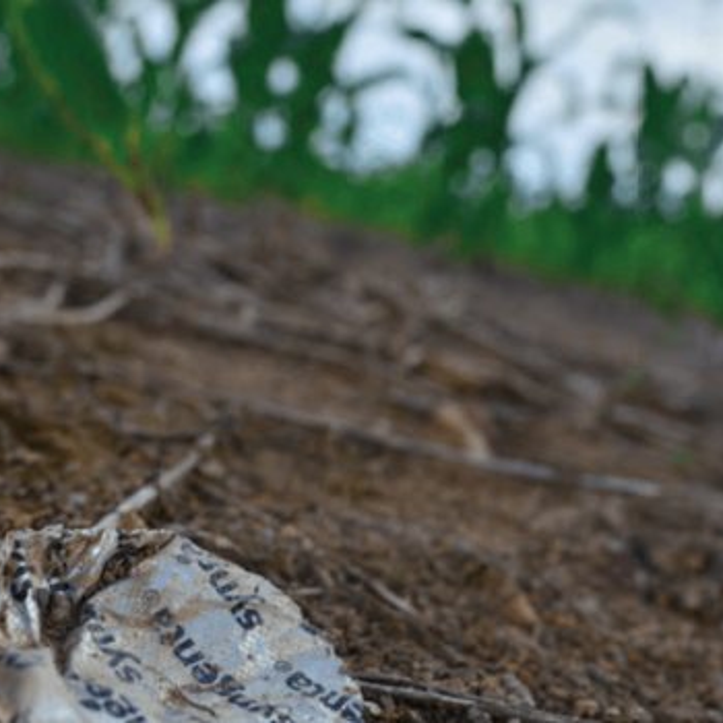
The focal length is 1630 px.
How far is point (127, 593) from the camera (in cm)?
38.3
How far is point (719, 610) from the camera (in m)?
0.525
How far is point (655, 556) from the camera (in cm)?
54.5
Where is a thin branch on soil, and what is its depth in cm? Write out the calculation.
Pixel: (443, 453)
Edges: (224, 399), (657, 494)
Apparent size = sqrt((657 - 224)^2 + (494 - 399)^2) = 443 px
True size ≈ 16.0 cm
Depth = focal length * true size / apparent size = 1630 * 16.0 / 443 = 58.9 cm
